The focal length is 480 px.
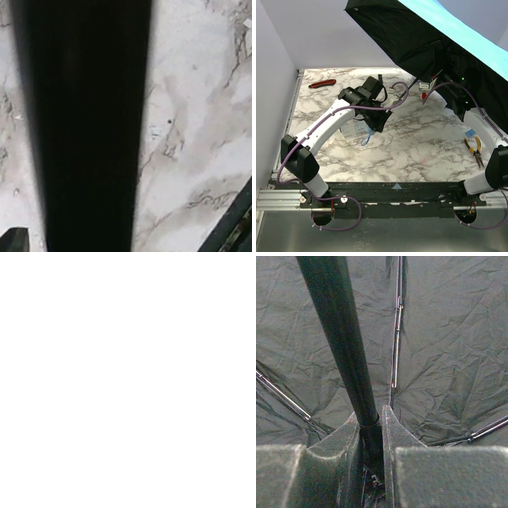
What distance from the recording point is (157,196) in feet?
1.148

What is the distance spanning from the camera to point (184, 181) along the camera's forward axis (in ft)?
1.158

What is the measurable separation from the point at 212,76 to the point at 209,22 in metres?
0.036

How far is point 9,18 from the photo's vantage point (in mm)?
291

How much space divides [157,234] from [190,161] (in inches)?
2.39

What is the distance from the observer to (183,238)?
36.5 cm

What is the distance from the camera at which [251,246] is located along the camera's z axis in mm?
387

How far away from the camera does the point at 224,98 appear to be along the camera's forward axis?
0.346m

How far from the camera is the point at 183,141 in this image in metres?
0.345

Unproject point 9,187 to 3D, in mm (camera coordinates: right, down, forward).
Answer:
(-79, 41, 314)

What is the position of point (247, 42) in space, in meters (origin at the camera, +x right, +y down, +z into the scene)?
(0.082, -0.055, 0.341)

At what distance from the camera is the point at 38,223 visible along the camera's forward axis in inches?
12.90

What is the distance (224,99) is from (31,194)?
15.0cm

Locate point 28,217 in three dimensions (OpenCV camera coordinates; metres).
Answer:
(-0.068, 0.064, 0.324)

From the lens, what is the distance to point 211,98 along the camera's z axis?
0.343 m
